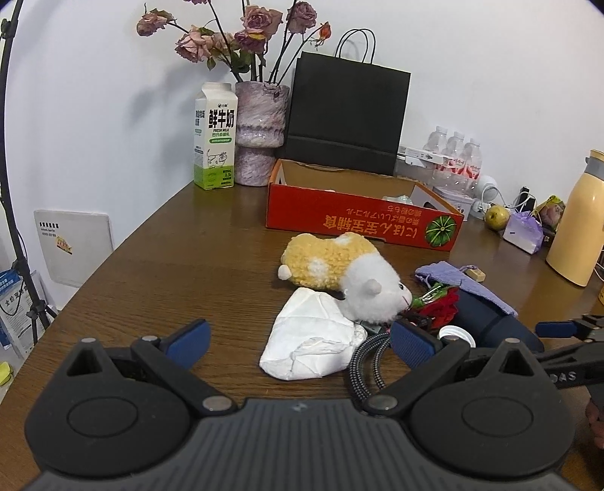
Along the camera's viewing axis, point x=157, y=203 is 751 millimeters out.
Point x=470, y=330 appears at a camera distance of 244 millimeters.
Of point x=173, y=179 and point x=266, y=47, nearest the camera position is point x=266, y=47.
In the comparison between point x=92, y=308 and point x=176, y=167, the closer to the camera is point x=92, y=308.
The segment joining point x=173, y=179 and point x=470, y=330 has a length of 770 millimeters.
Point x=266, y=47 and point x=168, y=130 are 370 millimeters apart.
